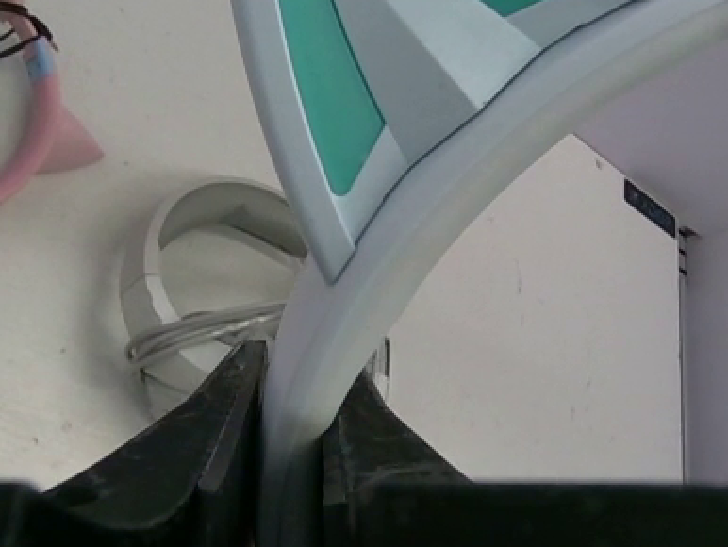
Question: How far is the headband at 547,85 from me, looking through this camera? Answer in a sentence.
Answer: From where the picture was taken, the headband at 547,85 is about 8.2 cm away.

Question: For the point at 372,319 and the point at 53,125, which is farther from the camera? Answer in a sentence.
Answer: Out of the point at 372,319 and the point at 53,125, the one further from the camera is the point at 53,125.

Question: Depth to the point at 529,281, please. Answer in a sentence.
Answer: From the viewpoint of this photo, the point at 529,281 is 74.5 cm away.

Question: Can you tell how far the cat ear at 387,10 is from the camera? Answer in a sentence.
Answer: From the viewpoint of this photo, the cat ear at 387,10 is 8.1 cm away.

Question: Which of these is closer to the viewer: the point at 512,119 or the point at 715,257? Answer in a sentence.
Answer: Between the point at 715,257 and the point at 512,119, the nearer to the camera turns out to be the point at 512,119.

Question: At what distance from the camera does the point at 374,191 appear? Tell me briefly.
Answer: The point at 374,191 sits 8.8 cm from the camera.

